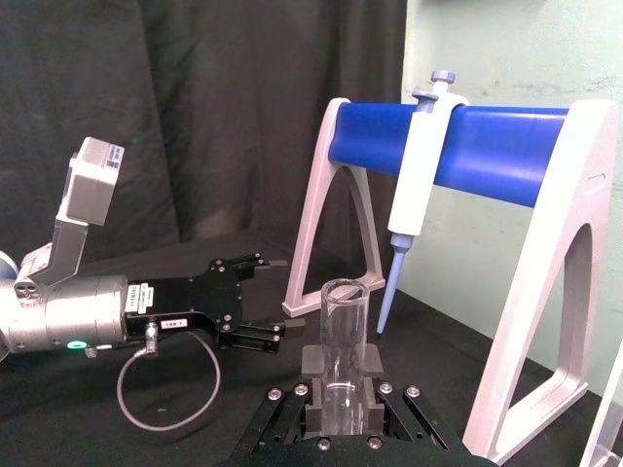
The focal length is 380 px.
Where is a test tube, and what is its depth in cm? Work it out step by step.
Location: (345, 296)
Opposite edges: (323, 357), (363, 358)
Apparent size = sqrt((363 - 323)^2 + (358 - 357)^2) = 40 px
Actual size: about 1.5 cm
Depth = focal length * actual size / apparent size = 380 * 1.5 / 40 = 14.2 cm
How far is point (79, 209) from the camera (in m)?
0.235
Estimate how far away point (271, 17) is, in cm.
69.5
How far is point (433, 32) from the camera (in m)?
0.748
